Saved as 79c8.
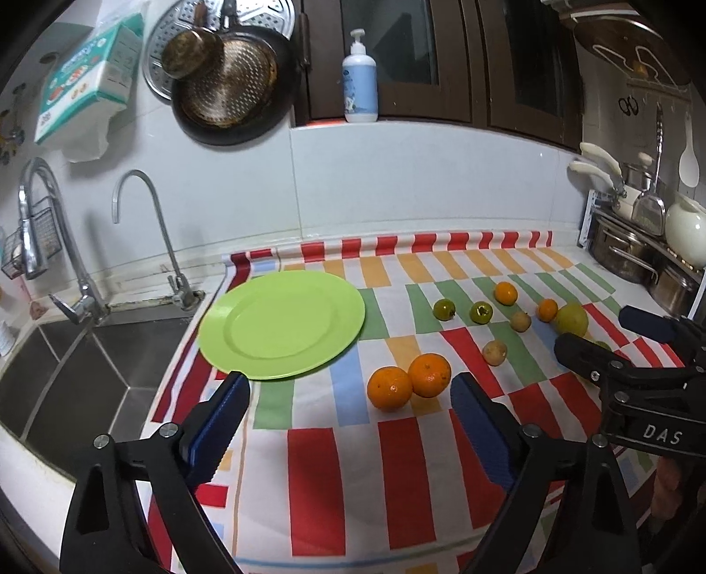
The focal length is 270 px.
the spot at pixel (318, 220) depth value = 18.9 inches
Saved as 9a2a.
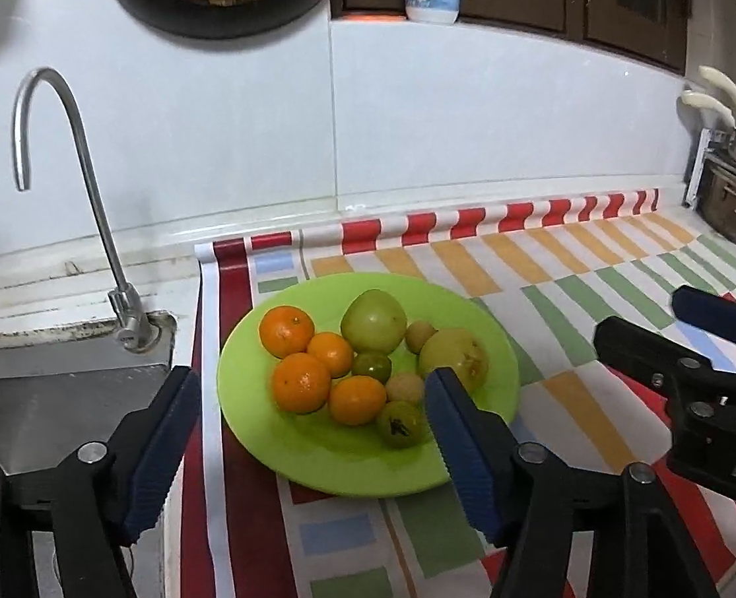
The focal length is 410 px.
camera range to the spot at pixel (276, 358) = 11.8 inches
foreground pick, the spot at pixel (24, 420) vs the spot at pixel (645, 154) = the spot at pixel (24, 420)
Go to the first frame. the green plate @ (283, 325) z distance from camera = 13.6 inches
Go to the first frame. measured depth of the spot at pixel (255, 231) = 18.8 inches
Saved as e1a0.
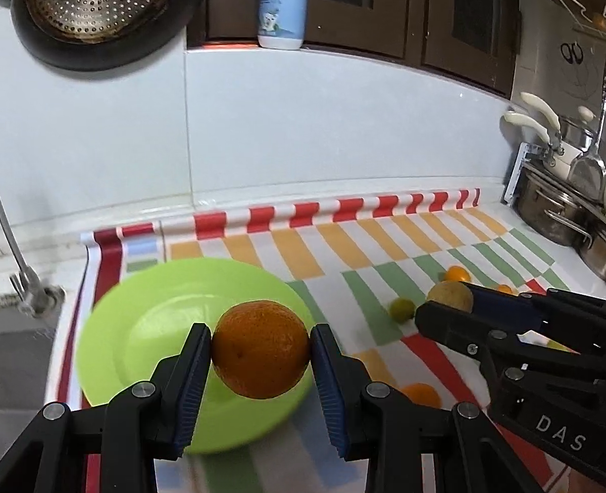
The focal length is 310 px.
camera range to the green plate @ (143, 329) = 10.3 inches
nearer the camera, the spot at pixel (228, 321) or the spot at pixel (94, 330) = the spot at pixel (228, 321)
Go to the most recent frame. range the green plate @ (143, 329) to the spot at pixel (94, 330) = 1.9 inches
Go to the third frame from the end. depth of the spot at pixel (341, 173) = 17.2 inches
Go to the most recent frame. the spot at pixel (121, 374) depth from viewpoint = 8.4 inches
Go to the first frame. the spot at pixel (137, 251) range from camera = 17.9 inches
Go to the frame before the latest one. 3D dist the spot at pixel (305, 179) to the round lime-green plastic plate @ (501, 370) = 10.6 inches
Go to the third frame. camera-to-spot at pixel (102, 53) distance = 8.8 inches
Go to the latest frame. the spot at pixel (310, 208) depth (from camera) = 17.4 inches
